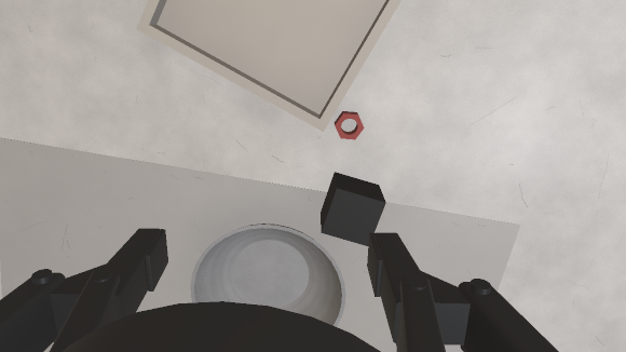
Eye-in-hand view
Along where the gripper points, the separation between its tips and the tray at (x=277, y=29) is 218 mm.
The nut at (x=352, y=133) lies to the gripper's right.
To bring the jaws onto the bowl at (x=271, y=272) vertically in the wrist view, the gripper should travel 145 mm down.
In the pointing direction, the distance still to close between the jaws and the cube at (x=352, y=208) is 179 mm.
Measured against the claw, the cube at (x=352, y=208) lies right.
